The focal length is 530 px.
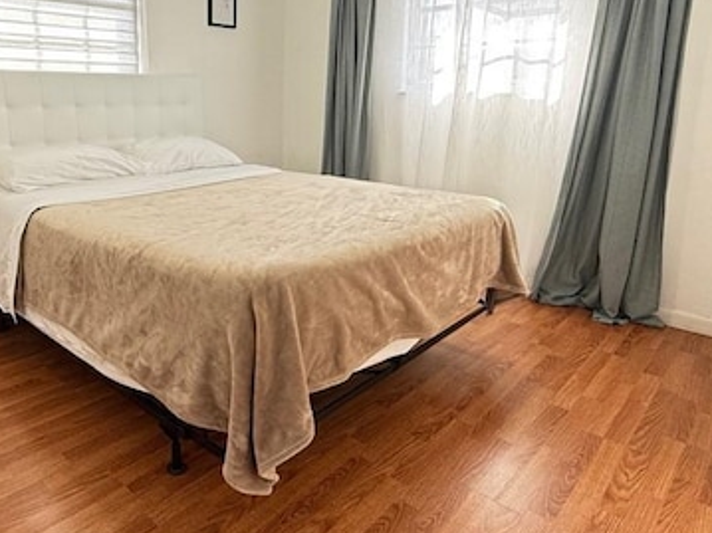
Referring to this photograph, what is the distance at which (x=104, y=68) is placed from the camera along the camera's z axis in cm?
317

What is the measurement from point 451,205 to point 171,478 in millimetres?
1545

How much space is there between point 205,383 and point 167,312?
241 mm

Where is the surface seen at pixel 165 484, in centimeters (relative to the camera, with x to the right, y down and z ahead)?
(-62, 69, 171)

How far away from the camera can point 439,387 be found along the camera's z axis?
2446 mm

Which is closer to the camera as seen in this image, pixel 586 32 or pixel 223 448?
pixel 223 448

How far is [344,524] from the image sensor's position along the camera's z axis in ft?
5.41

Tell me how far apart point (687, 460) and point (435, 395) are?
2.74ft

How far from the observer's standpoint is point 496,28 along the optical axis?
10.8ft

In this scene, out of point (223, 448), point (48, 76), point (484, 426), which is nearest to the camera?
point (223, 448)

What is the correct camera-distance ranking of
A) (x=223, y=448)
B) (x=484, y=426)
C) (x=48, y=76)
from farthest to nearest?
(x=48, y=76) → (x=484, y=426) → (x=223, y=448)

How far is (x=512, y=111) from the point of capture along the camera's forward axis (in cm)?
338

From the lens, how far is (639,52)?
2.91 meters

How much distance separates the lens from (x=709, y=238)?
10.1 feet

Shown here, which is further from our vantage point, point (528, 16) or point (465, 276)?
point (528, 16)

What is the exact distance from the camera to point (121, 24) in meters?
3.20

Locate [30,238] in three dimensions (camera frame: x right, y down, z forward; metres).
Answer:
(-1.39, -0.12, 2.08)

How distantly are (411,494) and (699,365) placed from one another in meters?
1.74

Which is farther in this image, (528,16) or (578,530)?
(528,16)

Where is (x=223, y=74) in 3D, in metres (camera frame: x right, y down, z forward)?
(-1.05, -1.51, 3.92)

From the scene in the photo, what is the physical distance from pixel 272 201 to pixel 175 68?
6.02 ft

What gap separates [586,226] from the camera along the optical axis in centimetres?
328

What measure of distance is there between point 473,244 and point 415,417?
74 cm
